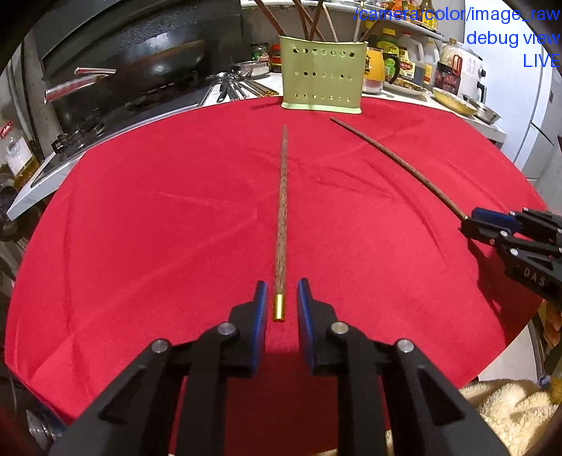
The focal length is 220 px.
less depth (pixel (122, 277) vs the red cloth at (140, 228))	pixel (122, 277)
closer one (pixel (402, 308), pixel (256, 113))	pixel (402, 308)
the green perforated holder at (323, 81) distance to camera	10.9 inches
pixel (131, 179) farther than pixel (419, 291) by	3.8 inches
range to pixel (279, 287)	5.2 inches
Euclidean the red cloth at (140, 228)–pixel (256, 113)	10.1 inches
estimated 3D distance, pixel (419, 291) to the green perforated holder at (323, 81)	12.8 inches
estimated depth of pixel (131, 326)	4.6 inches
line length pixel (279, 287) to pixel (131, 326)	4.3 inches
